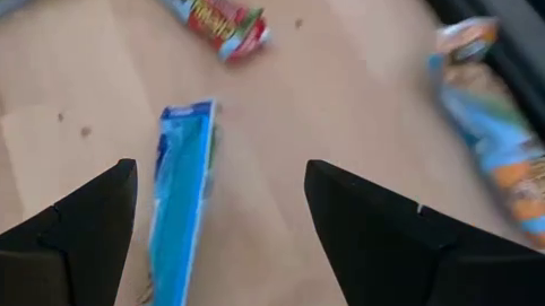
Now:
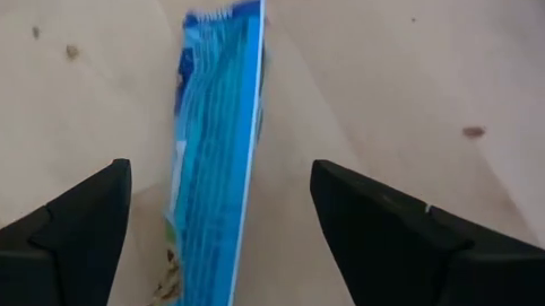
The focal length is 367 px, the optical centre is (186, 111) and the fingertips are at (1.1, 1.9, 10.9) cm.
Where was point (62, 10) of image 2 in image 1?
[79, 101]
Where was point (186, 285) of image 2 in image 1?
[155, 296]
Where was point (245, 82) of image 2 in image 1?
[199, 160]
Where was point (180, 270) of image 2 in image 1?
[153, 286]
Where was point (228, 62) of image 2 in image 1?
[189, 147]
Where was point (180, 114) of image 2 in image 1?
[157, 180]
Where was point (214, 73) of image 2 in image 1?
[179, 153]
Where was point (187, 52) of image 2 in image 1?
[163, 136]
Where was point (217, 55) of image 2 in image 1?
[182, 140]
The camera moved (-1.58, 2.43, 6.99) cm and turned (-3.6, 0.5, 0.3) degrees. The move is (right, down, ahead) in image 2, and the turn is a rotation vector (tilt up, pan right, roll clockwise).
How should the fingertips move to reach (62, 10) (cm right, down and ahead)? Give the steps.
Match in image 1: (79, 101)
Lens distortion: small
Corrected for the turn = (79, 101) rotated by (3.6, -0.5, -0.3) degrees = (75, 78)
Parallax in y = 78 − 10 = 68 px
Pixels from centre = 78 − 111 = -33 px
Depth = (focal length × move down − pixels from centre × move ahead) ÷ parallax = (367 × 2.43 − (-33) × 6.99) ÷ 68 = (891.81 − (-230.67)) ÷ 68 = 1122.48 ÷ 68 = 16.5 cm
Right of the camera = (x − centre x) × depth ÷ focal length = (62 − 186) × 16.5 ÷ 367 = -5.6 cm
Down from the camera = (y − centre y) × depth ÷ focal length = (10 − 111) × 16.5 ÷ 367 = -4.5 cm
From the fingertips = (right, down, depth) − fingertips = (-5.6, -4.5, 16.5) − (1.1, 1.9, 10.9) = (-6.7, -6.4, 5.6) cm
Is that point where the fingertips would close? no
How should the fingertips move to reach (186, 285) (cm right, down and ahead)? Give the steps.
Match in image 1: (155, 296)
Lens distortion: small
Corrected for the turn = (155, 296) rotated by (3.6, -0.5, -0.3) degrees = (154, 268)
Parallax in x = 154 − 186 = -32 px
Pixels from centre = 154 − 186 = -32 px
Depth = (focal length × move right − pixels from centre × move ahead) ÷ parallax = (367 × (-1.58) − (-32) × 6.99) ÷ (-32) = (-579.86 − (-223.68)) ÷ (-32) = -356.18 ÷ (-32) = 11.1 cm
Right of the camera = (x − centre x) × depth ÷ focal length = (186 − 186) × 11.1 ÷ 367 = 0.0 cm
Down from the camera = (y − centre y) × depth ÷ focal length = (285 − 111) × 11.1 ÷ 367 = 5.3 cm
From the fingertips = (right, down, depth) − fingertips = (0.0, 5.3, 11.1) − (1.1, 1.9, 10.9) = (-1.1, 3.4, 0.2) cm
Is that point where the fingertips would close? no
